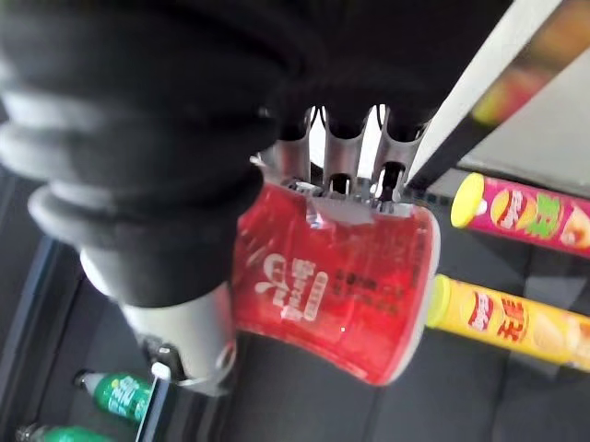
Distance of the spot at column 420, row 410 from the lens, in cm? Depth: 48 cm.
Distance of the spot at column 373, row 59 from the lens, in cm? Depth: 7 cm.
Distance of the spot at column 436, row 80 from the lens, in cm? Depth: 8 cm.
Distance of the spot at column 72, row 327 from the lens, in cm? Depth: 52 cm.
